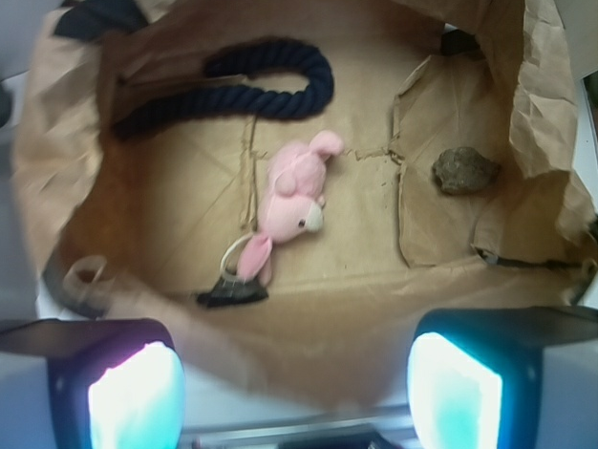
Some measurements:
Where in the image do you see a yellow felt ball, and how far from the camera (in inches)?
The camera can't see the yellow felt ball from here.
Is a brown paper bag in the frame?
Yes.
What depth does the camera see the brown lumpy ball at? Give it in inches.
About 8 inches.
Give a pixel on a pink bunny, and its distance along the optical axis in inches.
x=290, y=200, 7 inches
